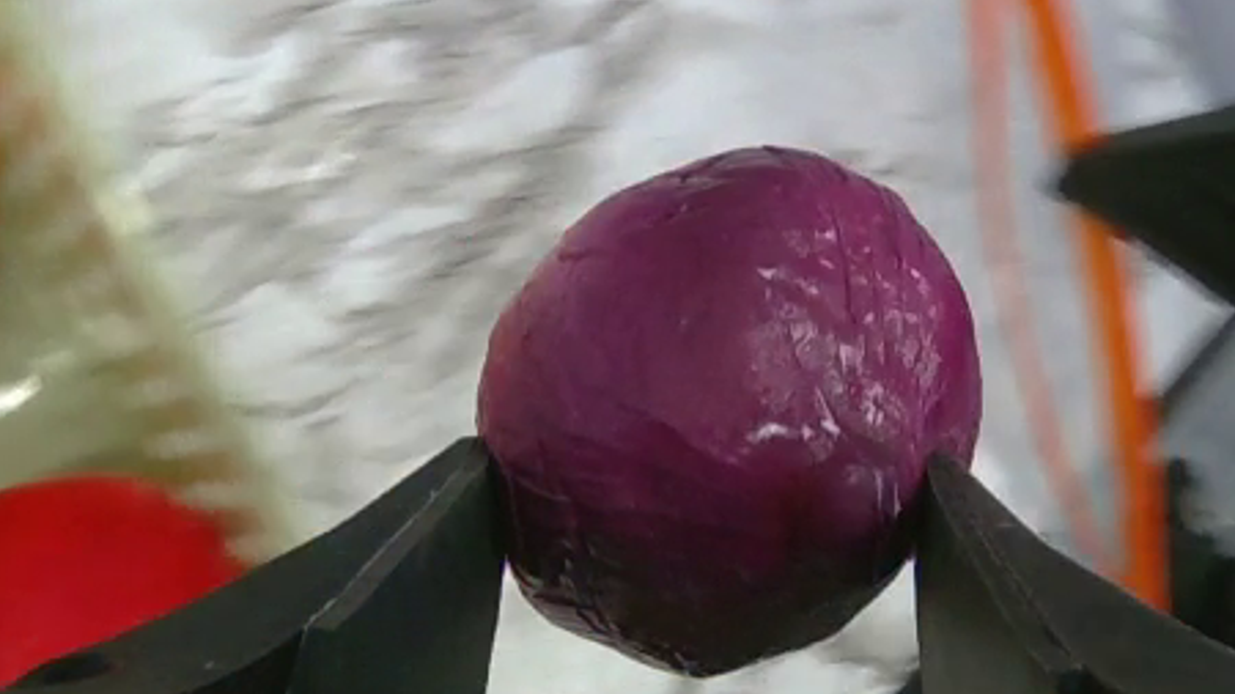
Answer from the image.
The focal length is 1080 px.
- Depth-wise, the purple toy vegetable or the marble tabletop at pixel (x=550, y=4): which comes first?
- The purple toy vegetable, it seems.
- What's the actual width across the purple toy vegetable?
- Looks like 6.5 cm.
